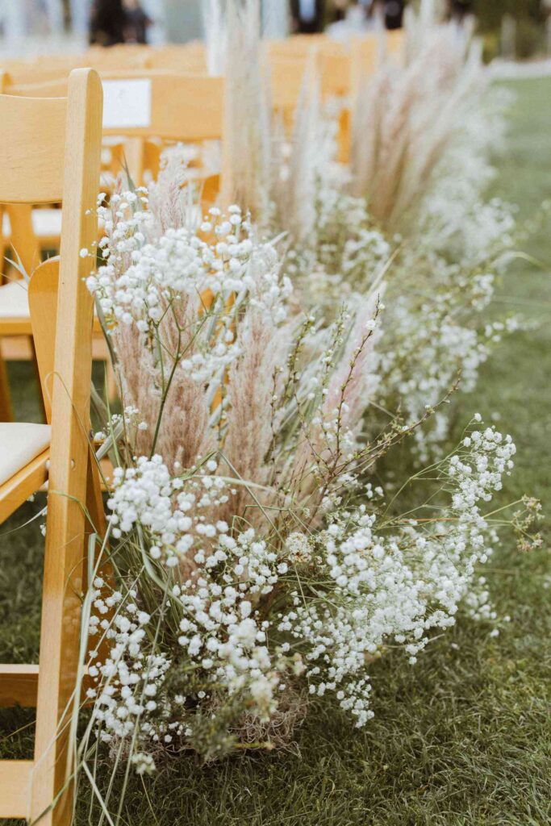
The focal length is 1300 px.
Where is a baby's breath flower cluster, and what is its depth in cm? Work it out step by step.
Location: (273, 598)
Edges: (89, 665), (488, 523)
Apparent span = sqrt((488 - 89)^2 + (665 - 523)^2) = 424 px
Real span ≈ 46.0 cm
Distance from the camera = focal length * real span / apparent span = 1300 * 46.0 / 424 = 141.0 cm
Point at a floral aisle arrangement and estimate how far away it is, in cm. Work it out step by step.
Location: (256, 497)
Edges: (216, 210), (285, 740)
Apparent span = sqrt((285 - 216)^2 + (740 - 210)^2) = 534 px
Real span ≈ 58.1 cm
Distance from the camera = focal length * real span / apparent span = 1300 * 58.1 / 534 = 141.4 cm
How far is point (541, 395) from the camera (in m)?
2.361
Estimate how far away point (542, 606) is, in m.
1.719
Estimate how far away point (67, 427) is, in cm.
137.6
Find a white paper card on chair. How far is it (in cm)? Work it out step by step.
Location: (127, 103)
Edges: (105, 128), (148, 78)
Apparent span = sqrt((148 - 105)^2 + (128 - 78)^2) = 66 px
Real span ≈ 10.1 cm
Distance from the camera = focal length * real span / apparent span = 1300 * 10.1 / 66 = 198.9 cm
